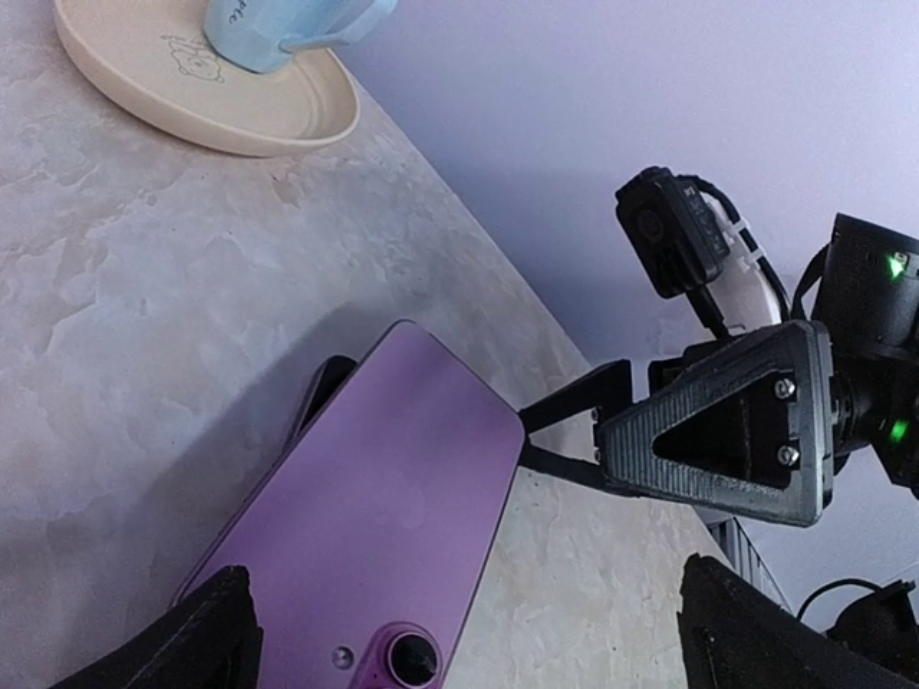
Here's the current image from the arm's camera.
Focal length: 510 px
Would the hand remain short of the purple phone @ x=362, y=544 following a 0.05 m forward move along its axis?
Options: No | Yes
No
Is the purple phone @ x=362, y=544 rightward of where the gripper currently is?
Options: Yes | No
No
